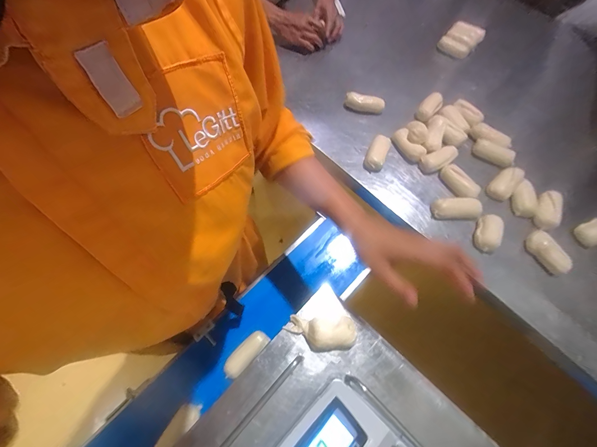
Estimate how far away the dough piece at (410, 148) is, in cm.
63.9
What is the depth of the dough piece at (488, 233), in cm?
54.4
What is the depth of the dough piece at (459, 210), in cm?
56.3
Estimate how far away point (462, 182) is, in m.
0.58
